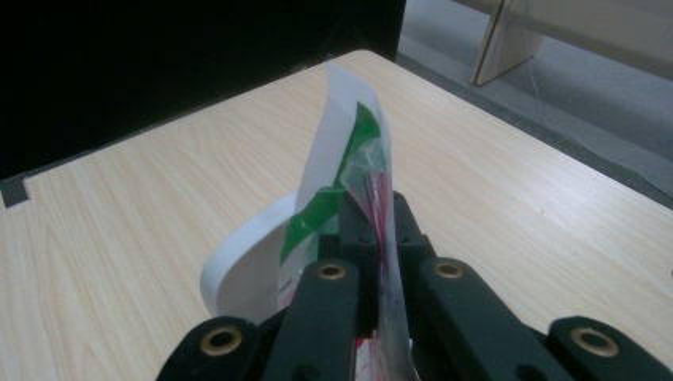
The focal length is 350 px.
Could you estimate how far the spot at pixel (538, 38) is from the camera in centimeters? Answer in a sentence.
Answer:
The depth at the spot at pixel (538, 38) is 181 centimeters.
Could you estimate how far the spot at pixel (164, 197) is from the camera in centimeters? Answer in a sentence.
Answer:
The depth at the spot at pixel (164, 197) is 37 centimeters.
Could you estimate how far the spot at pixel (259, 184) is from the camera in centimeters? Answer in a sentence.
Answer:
The depth at the spot at pixel (259, 184) is 39 centimeters.
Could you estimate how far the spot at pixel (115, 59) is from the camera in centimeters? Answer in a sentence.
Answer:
The depth at the spot at pixel (115, 59) is 57 centimeters.
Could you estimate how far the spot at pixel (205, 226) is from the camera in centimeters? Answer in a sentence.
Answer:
The depth at the spot at pixel (205, 226) is 35 centimeters.
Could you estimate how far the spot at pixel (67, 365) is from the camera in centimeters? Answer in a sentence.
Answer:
The depth at the spot at pixel (67, 365) is 26 centimeters.
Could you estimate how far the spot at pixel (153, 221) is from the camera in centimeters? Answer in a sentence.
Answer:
The depth of the spot at pixel (153, 221) is 35 centimeters.
